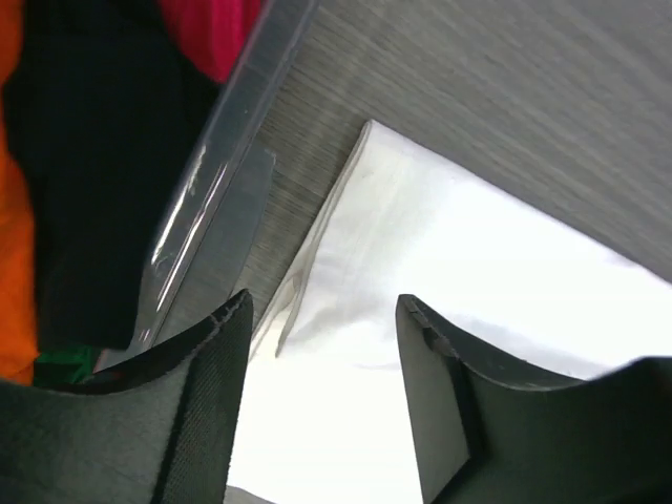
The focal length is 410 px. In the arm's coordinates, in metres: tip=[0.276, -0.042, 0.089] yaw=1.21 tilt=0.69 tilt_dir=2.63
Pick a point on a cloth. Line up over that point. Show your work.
Cloth: pixel (406, 225)
Going straight down, the gripper lands at: (312, 262)
Offset right in the image ≈ 0.051 m
Offset up in the image ≈ 0.019 m
Image right, in the arm's axes = (cos(yaw), sin(yaw)) = (cos(1.21), sin(1.21)) = (0.353, 0.936)
Image up, in the arm's axes = (-sin(yaw), cos(yaw)) = (-0.936, 0.353)
Move = offset right · image right + offset up · image up = 0.051 · (0.353, 0.936) + 0.019 · (-0.936, 0.353) = (0.000, 0.054) m
Target = tip + move = (0.276, -0.042) + (0.000, 0.054) = (0.276, 0.012) m
Length of the move = √(0.000² + 0.054²) = 0.054 m
Lined up before moving (within 0.02 m)? 0.054 ≥ 0.02, so no
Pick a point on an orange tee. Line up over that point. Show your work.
Orange tee: pixel (17, 294)
Going straight down, the gripper lands at: (312, 262)
Offset right in the image ≈ -0.108 m
Offset up in the image ≈ 0.005 m (measured in the arm's xy plane; from this camera angle, the point appears below the landing spot)
Image right, in the arm's axes = (cos(yaw), sin(yaw)) = (cos(1.21), sin(1.21)) = (0.353, 0.936)
Image up, in the arm's axes = (-sin(yaw), cos(yaw)) = (-0.936, 0.353)
Move = offset right · image right + offset up · image up = -0.108 · (0.353, 0.936) + 0.005 · (-0.936, 0.353) = (-0.043, -0.099) m
Target = tip + move = (0.276, -0.042) + (-0.043, -0.099) = (0.233, -0.141) m
Length of the move = √((-0.043)² + (-0.099)²) = 0.108 m
Lined up before moving (within 0.02 m)? 0.108 ≥ 0.02, so no
